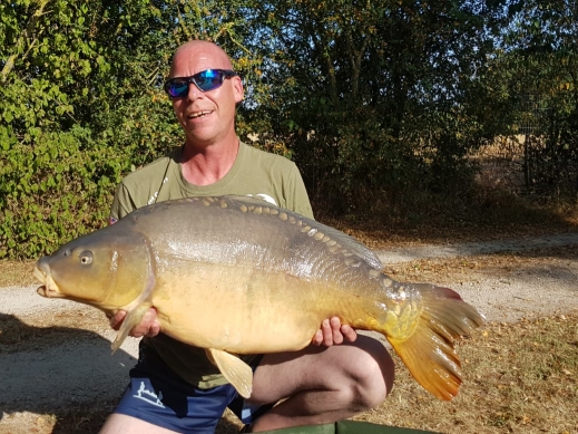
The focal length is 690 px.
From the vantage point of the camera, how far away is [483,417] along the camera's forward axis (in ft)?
13.4

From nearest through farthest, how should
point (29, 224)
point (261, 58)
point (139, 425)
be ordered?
point (139, 425)
point (29, 224)
point (261, 58)

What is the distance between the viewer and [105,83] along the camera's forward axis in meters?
11.1

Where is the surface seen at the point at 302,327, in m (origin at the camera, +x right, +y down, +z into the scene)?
(0.05, 0.42, 2.65)

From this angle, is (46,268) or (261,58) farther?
(261,58)

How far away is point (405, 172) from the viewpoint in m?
12.5

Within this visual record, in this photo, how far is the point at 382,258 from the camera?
9.27m

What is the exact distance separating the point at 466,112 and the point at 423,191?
166cm

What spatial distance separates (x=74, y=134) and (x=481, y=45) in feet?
24.3

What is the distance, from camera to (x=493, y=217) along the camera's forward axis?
12526mm

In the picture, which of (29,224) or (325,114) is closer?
(29,224)

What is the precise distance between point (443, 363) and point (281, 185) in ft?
3.62

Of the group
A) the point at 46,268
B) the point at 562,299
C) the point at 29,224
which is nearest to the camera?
the point at 46,268

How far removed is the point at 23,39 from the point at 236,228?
8.79 metres

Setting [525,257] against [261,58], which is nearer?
[525,257]

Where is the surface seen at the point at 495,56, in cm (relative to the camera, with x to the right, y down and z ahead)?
(381, -296, 1282)

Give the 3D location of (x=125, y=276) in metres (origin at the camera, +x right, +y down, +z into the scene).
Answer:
(-0.58, 0.21, 2.44)

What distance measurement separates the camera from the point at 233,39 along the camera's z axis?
11.0 metres

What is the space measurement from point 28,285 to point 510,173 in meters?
9.68

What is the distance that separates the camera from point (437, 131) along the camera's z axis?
507 inches

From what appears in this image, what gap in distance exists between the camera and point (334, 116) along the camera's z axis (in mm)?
11962

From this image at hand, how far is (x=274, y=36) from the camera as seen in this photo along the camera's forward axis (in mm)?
11961

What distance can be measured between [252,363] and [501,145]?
11532 millimetres
